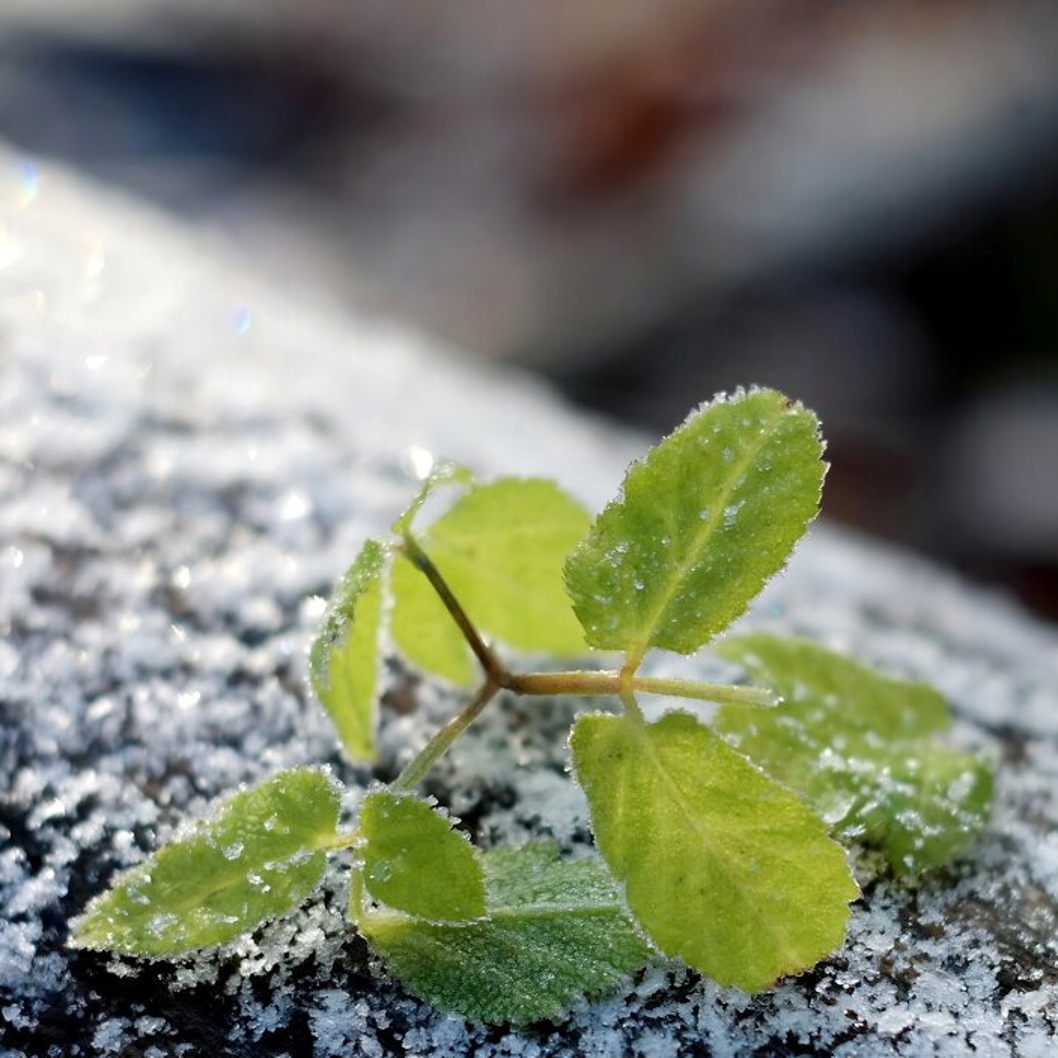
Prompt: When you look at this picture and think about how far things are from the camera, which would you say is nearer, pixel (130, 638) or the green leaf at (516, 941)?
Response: The green leaf at (516, 941).

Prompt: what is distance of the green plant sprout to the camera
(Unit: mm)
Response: The green plant sprout sits about 156 millimetres away.

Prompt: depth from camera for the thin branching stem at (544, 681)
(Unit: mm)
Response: 165 millimetres from the camera.

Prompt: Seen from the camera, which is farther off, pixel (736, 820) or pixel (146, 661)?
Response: That would be pixel (146, 661).

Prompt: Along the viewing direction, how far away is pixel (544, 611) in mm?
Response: Depth: 187 millimetres.

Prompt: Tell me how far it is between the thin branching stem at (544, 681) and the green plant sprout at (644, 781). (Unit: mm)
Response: Looks like 14 millimetres.

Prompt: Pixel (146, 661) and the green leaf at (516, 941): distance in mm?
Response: I get 58 millimetres.

